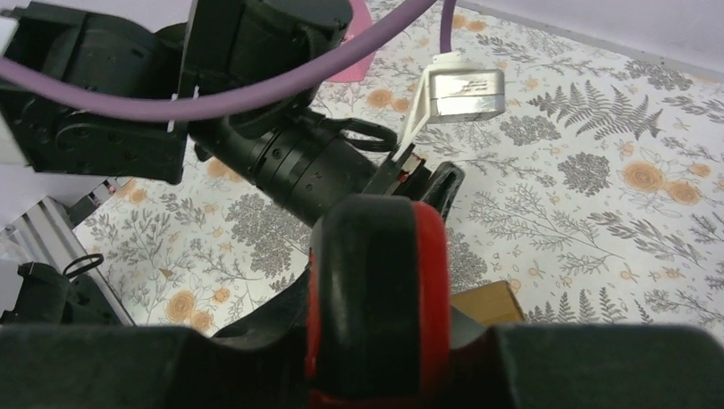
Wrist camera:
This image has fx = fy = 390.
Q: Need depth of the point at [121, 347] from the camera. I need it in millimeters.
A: 33
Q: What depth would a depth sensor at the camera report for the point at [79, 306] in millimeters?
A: 445
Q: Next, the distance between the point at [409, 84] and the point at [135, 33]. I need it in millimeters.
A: 455
